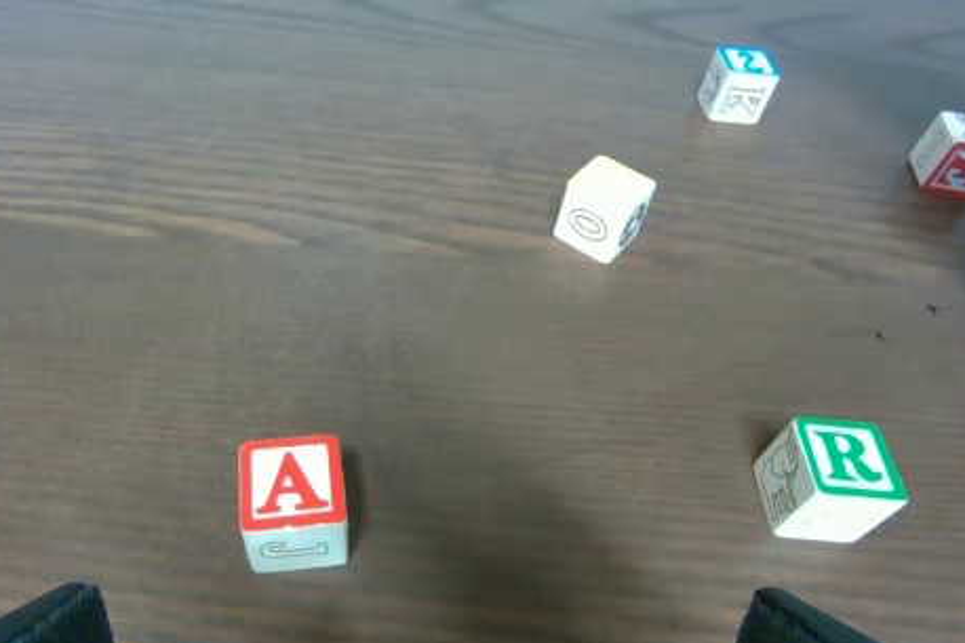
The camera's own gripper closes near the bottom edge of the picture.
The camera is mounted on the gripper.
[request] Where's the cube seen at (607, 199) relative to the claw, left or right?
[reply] right
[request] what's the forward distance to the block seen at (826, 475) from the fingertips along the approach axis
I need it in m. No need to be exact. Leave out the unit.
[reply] 0.11
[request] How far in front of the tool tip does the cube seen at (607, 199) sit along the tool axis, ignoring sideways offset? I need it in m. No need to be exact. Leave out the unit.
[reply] 0.22
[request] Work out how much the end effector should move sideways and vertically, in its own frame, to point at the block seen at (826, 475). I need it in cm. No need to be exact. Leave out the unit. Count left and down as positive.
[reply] -13, 5
